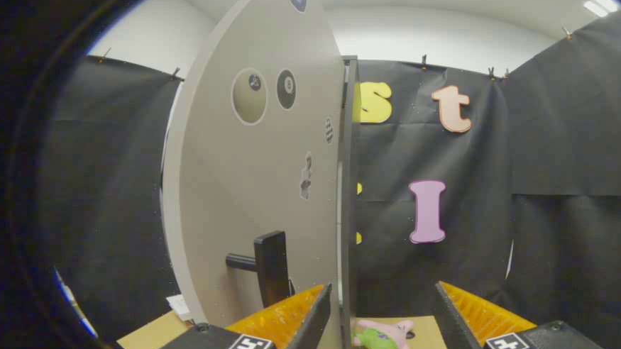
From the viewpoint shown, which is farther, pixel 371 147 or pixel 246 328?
pixel 371 147

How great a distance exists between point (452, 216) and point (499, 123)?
1.751ft

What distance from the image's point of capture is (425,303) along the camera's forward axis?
0.752 metres

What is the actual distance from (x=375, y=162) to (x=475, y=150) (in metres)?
0.425

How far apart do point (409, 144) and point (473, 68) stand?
648 millimetres

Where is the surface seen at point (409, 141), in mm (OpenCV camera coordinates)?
(388, -159, 845)

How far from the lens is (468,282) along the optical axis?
0.696 meters

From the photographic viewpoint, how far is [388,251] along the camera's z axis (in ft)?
2.702

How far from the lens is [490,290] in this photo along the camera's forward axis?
641mm

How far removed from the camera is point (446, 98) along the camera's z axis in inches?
32.06

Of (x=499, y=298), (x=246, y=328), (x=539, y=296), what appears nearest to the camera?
(x=246, y=328)

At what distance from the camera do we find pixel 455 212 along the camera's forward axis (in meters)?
0.763

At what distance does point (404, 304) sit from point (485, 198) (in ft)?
2.104

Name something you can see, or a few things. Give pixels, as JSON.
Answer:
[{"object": "grey cabinet door", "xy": [254, 172]}]

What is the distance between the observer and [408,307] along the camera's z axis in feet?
2.529

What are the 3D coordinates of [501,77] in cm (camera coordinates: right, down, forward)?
(85.8, -59.6, 71.9)

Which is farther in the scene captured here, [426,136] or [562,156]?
[426,136]

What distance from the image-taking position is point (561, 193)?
388 millimetres
